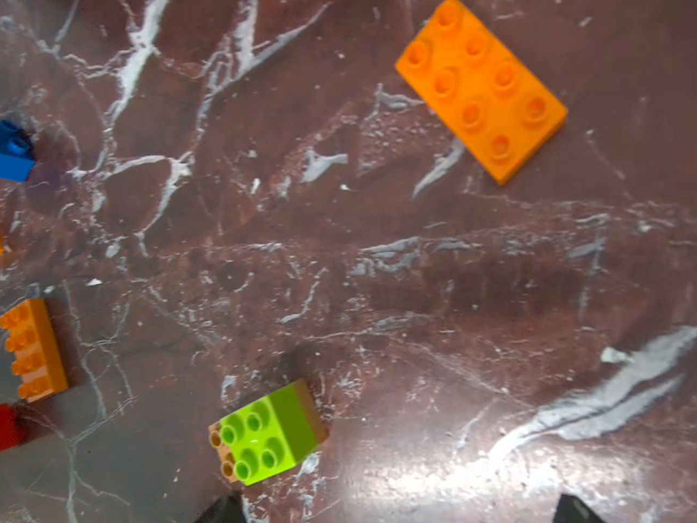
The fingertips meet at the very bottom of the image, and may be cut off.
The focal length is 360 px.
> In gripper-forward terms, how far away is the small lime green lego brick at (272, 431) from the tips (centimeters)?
5.9
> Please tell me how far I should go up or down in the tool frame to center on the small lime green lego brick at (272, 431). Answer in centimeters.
down 3.1
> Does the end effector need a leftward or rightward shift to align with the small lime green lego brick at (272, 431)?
left
